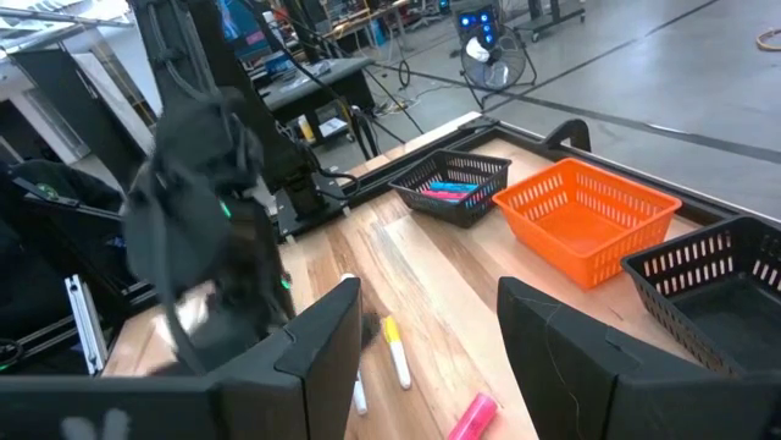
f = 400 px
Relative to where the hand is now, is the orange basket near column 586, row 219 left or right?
Confirmed: right.
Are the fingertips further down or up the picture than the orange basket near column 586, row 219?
In the picture, the fingertips appear further down.
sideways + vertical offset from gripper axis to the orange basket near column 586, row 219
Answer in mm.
It's 212 mm to the right and 101 mm down.
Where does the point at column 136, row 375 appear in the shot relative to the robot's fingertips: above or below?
The point at column 136, row 375 appears below the robot's fingertips in the shot.
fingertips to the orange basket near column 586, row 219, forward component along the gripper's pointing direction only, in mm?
Roughly 329 mm.
